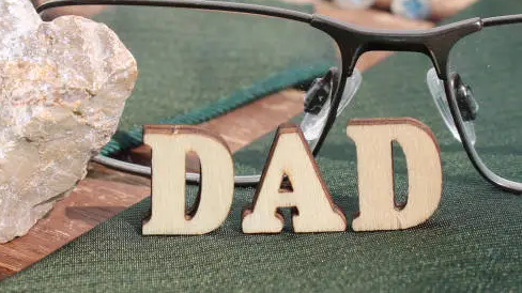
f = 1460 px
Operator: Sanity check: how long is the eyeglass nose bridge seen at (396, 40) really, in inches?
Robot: It's about 1.2 in long.
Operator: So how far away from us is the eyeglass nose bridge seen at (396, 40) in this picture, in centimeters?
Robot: I'd say 26.7 cm.
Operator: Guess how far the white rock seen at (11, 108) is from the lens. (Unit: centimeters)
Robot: Estimated at 25.1 cm.
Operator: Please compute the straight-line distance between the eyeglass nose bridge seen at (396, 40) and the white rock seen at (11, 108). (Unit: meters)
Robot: It comes to 0.071 m.
